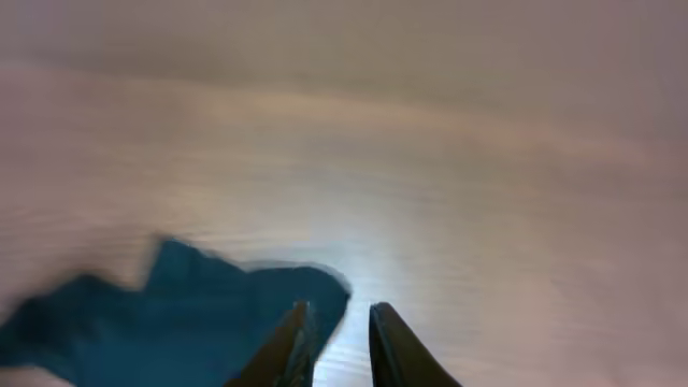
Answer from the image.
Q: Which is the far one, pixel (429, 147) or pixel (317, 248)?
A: pixel (429, 147)
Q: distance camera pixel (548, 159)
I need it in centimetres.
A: 51.0
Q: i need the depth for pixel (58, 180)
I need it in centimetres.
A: 45.3
